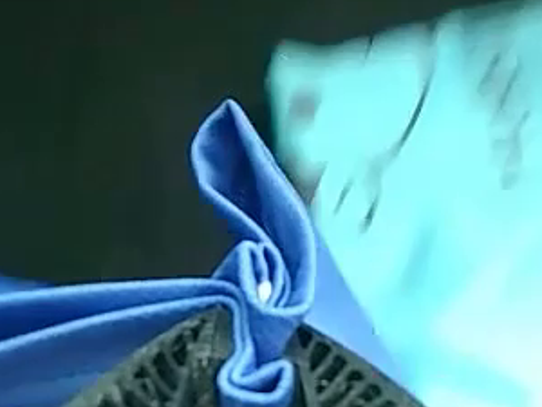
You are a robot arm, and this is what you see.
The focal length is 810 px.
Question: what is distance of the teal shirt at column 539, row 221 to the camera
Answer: 292 millimetres

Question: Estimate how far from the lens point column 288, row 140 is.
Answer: 293 millimetres

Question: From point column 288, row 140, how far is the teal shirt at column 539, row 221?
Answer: 96 millimetres

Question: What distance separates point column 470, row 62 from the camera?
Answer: 308 millimetres

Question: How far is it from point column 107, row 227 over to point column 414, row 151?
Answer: 118 millimetres

